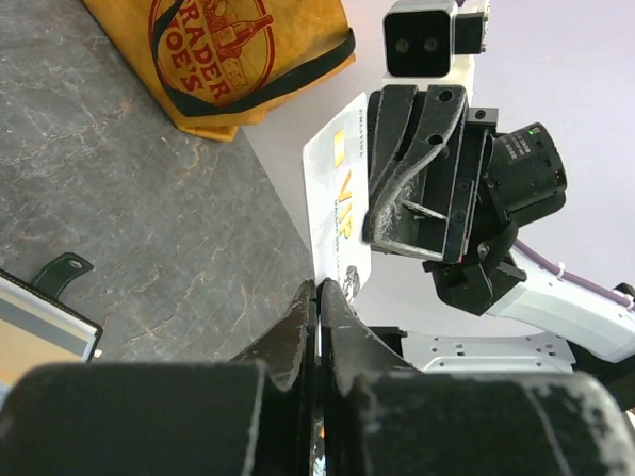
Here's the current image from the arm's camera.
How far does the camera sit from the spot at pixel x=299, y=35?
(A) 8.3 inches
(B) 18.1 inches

B

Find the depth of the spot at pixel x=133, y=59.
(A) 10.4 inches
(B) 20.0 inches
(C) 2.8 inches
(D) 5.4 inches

B

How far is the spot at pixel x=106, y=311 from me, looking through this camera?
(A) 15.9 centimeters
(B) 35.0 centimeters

B

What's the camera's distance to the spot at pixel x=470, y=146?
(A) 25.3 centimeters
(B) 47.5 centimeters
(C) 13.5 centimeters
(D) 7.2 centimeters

A

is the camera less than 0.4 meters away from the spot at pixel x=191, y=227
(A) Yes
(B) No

B

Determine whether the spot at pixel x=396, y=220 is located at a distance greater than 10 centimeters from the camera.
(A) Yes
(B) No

A

